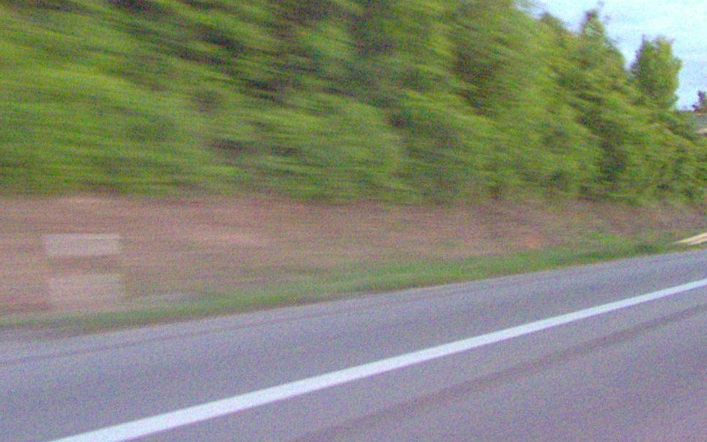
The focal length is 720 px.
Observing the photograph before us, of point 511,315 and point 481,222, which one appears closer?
point 511,315

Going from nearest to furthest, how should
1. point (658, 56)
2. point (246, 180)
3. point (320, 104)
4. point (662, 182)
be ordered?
point (246, 180)
point (320, 104)
point (662, 182)
point (658, 56)

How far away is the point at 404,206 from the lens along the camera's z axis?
74.7 ft

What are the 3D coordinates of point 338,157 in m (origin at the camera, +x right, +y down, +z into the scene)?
(-0.44, -1.66, 19.75)

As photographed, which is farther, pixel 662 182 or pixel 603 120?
pixel 662 182

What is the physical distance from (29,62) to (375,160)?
10.8 metres

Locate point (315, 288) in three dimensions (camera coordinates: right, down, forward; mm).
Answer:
(-661, 1096, 12250)

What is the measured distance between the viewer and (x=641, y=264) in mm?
19707

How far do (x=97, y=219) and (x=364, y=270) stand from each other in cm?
625

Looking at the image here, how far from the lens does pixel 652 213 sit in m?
41.8

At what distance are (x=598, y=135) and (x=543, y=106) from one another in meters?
5.07

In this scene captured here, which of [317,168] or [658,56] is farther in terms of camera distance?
[658,56]

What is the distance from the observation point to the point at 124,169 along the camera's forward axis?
14.4 meters

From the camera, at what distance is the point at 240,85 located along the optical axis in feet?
65.3

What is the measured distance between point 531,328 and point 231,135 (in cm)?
1008

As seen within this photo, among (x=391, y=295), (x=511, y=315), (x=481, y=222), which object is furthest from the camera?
(x=481, y=222)

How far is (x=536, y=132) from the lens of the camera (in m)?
30.3

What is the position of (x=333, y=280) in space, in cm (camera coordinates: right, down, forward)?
(-41, 111, 1401)

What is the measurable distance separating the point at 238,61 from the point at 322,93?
12.5 feet

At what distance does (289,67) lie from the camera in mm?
21479

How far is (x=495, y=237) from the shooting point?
2455cm

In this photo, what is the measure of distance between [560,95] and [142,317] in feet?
101

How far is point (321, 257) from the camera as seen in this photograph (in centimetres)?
1667
